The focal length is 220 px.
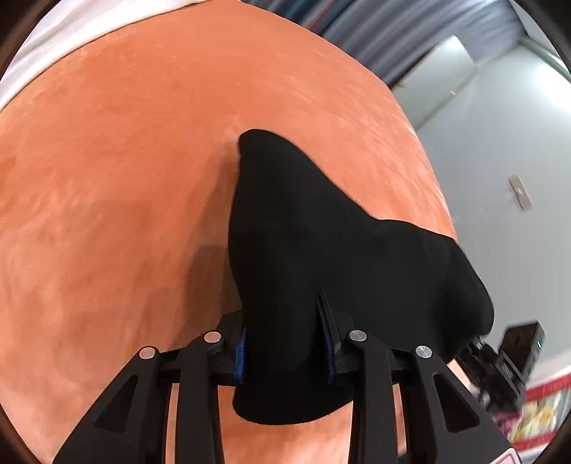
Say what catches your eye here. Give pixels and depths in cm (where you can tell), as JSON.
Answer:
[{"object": "orange blanket", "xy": [125, 178], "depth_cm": 15.3}, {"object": "folded black pants", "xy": [321, 250]}]

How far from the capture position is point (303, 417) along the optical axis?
83mm

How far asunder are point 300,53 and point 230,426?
2.774 feet

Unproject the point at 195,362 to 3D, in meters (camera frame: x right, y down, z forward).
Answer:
(-0.029, 0.040, 0.060)

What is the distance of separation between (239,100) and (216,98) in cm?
3.6

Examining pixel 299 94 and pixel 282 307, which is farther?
pixel 299 94

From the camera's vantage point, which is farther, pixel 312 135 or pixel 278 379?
pixel 312 135

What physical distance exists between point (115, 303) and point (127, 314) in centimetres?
1.2

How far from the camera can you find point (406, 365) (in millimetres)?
62

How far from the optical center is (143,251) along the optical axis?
0.145 metres

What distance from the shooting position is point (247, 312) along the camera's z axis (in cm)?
9.8

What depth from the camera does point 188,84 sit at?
234 millimetres

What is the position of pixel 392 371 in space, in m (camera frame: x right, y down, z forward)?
(0.037, 0.046, 0.061)

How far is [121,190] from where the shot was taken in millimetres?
149

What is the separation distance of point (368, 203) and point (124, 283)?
33.1 centimetres

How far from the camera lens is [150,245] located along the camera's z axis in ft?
0.491

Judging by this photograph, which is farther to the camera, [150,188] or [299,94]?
[299,94]

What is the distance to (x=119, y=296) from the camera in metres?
0.123
